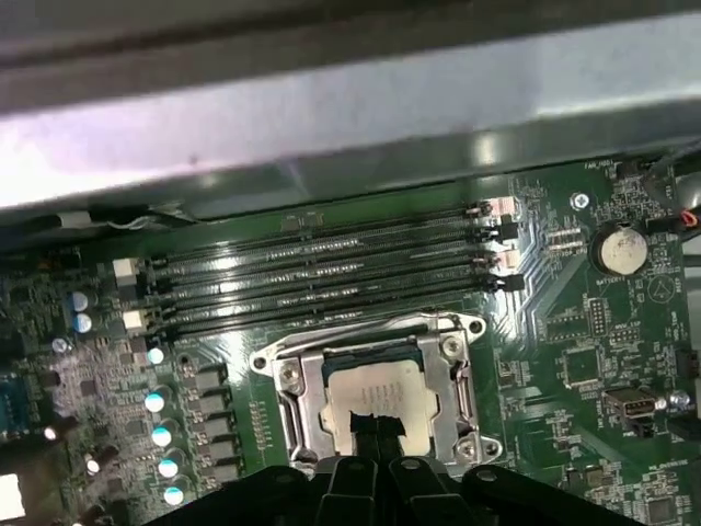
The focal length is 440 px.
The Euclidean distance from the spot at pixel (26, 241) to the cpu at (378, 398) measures 14.7 centimetres.
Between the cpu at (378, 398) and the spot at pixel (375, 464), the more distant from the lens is the cpu at (378, 398).
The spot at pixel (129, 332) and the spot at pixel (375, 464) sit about 11.2 centimetres from each other.
